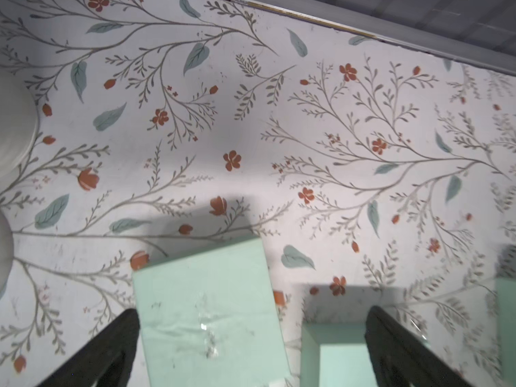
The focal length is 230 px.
Going 0.03 metres along the direction the fingers point: short of the box at x=204, y=295 still?

Yes.

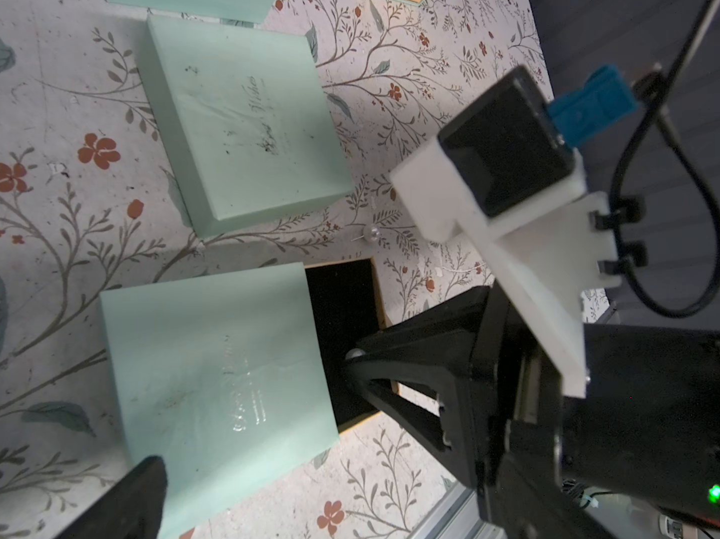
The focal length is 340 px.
Going 0.062 metres along the direction the fingers point: short of the mint-green jewelry box at x=232, y=80 still?

Yes.

